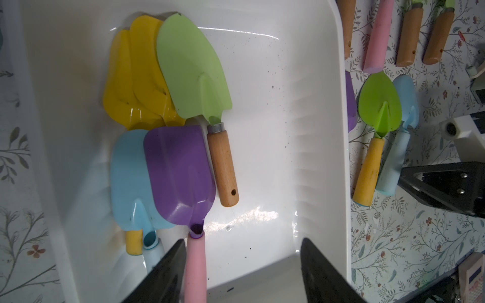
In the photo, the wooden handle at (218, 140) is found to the left of the gripper.
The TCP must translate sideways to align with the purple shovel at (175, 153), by 0.060 m left.
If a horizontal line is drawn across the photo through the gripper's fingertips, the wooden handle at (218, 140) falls above it.
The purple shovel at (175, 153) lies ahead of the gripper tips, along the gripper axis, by 0.075 m.
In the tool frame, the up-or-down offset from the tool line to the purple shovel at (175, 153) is 0.017 m up.
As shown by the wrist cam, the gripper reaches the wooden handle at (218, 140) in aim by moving up.
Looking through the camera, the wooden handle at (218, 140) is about 0.172 m away.
